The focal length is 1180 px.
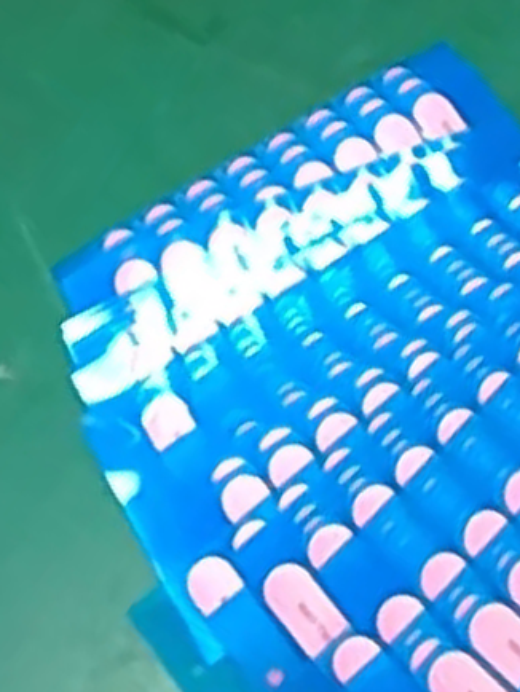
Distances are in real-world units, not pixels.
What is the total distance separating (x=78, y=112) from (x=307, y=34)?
6.5 cm

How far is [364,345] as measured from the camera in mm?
264

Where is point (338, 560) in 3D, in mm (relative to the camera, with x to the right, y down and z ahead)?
(17, 43, 252)

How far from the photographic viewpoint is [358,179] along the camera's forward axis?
0.931 feet

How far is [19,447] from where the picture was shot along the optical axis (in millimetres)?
284

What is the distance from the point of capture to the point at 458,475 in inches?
9.85

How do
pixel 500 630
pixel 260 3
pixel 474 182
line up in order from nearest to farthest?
1. pixel 500 630
2. pixel 474 182
3. pixel 260 3

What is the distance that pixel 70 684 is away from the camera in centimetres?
27.0

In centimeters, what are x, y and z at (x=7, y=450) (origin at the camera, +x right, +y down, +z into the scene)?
(-5.8, 2.3, 28.5)

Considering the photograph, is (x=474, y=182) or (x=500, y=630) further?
(x=474, y=182)

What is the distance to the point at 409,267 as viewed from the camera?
27.0cm

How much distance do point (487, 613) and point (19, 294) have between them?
0.444 ft

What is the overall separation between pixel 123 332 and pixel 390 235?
0.066 m

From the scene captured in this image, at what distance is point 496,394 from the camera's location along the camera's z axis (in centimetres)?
25.5

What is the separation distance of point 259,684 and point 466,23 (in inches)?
6.82

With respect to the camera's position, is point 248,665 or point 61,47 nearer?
point 248,665

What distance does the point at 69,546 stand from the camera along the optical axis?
0.276 meters

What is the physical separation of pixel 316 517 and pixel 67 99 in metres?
0.135

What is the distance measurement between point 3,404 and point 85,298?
3.0cm

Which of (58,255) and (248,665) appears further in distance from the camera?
(58,255)

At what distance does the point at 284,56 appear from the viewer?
1.026 feet

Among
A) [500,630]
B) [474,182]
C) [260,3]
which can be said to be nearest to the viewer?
[500,630]

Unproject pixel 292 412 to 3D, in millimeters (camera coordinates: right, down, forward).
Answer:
(7, 14, 261)
